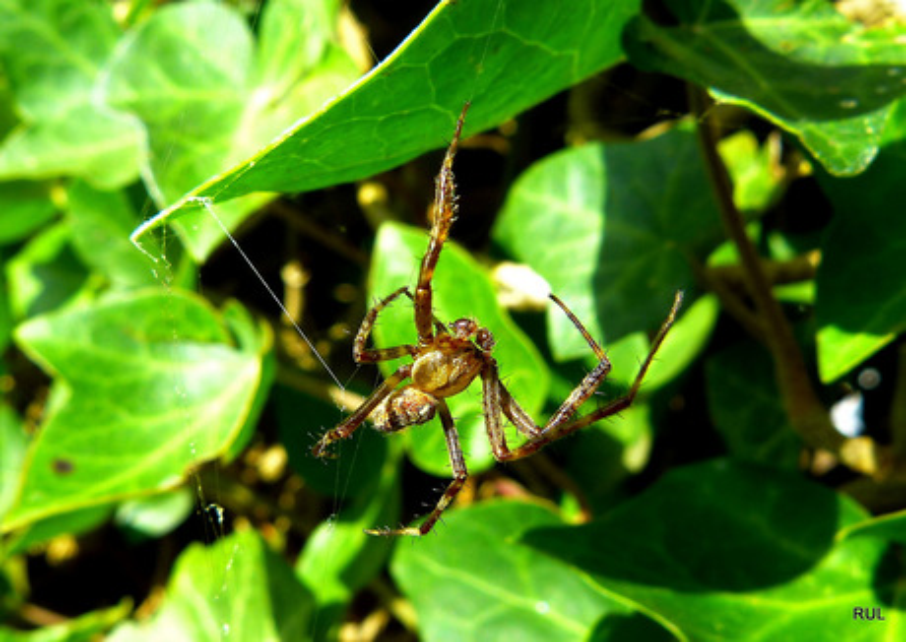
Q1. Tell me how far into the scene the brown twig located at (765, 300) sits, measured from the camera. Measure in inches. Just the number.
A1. 4.7

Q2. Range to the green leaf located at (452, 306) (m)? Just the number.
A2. 0.130

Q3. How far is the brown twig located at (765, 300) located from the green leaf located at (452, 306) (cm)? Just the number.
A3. 2.9

